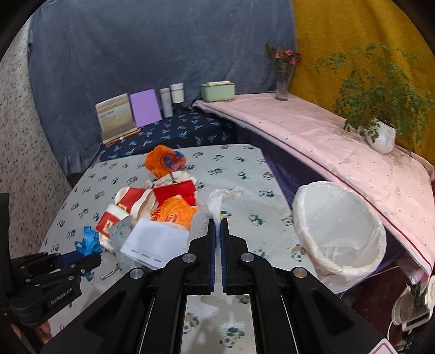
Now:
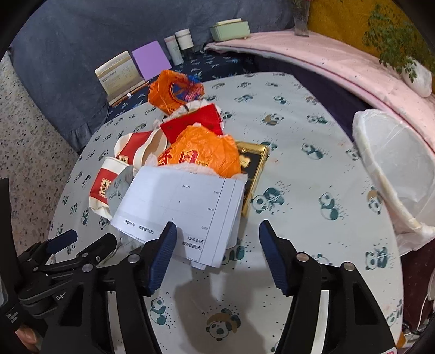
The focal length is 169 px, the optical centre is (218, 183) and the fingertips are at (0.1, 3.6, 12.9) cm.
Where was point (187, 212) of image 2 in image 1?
[170, 249]
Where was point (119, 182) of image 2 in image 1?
[122, 226]
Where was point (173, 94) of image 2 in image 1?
[163, 162]
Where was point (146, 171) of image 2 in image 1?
[144, 223]
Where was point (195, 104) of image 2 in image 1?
[178, 175]
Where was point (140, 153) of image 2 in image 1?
[136, 206]
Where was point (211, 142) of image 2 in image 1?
[186, 211]
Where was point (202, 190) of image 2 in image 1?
[180, 238]
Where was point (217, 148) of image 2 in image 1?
[189, 215]
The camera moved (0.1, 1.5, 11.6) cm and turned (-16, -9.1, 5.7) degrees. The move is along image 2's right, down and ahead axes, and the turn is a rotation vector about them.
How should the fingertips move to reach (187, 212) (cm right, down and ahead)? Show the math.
Same point in image 1: (170, 249)
Lens distortion: too large to triangulate
Depth by eye ≈ 13.6 cm
Right of the camera = (x - centre x) × depth / focal length = (187 - 218) × 13.6 / 169 = -2.5 cm
Down from the camera = (y - centre y) × depth / focal length = (212 - 183) × 13.6 / 169 = 2.3 cm
From the fingertips = (right, down, depth) - fingertips = (-2.5, 2.3, 13.6) - (0.1, 3.6, 12.9) = (-2.6, -1.3, 0.7) cm
Would the fingertips close on that exact spot? maybe
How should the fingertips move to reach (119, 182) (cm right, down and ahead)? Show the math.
Same point in image 1: (122, 226)
Lens distortion: too large to triangulate
Depth by eye ≈ 17.5 cm
Right of the camera ≈ -11.7 cm
Down from the camera ≈ -0.1 cm
From the fingertips = (right, down, depth) - fingertips = (-11.7, -0.1, 17.5) - (0.1, 3.6, 12.9) = (-11.8, -3.7, 4.6) cm
Would the fingertips close on that exact spot? no
